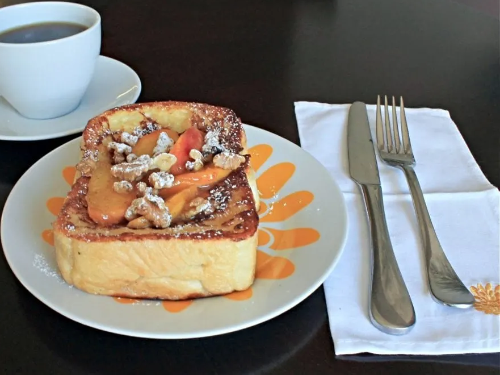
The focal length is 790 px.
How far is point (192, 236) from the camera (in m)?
0.495
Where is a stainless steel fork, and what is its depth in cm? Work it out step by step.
Position in the image: (432, 247)
Edges: (378, 97), (455, 306)
Size in pixels = √((455 − 378)² + (306 − 97)²) = 223 px
Physical size ≈ 15.5 cm
Depth = focal length × physical size / size in pixels = 790 × 15.5 / 223 = 54.9 cm
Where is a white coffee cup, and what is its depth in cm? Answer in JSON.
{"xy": [33, 62], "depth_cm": 64.7}
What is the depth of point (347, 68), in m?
0.799
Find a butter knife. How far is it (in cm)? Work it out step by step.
Position in the image: (383, 255)
Edges: (353, 103), (397, 333)
Size in pixels = √((397 − 353)² + (333 − 103)²) = 234 px
Physical size ≈ 16.1 cm
Depth = focal length × physical size / size in pixels = 790 × 16.1 / 234 = 54.4 cm
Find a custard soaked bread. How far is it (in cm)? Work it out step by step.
Position in the image: (160, 204)
Edges: (87, 290), (236, 117)
Size in pixels = √((236 − 87)² + (290 − 117)²) = 228 px
Physical size ≈ 15.1 cm
Depth = focal length × physical size / size in pixels = 790 × 15.1 / 228 = 52.3 cm
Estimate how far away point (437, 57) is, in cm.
80.8
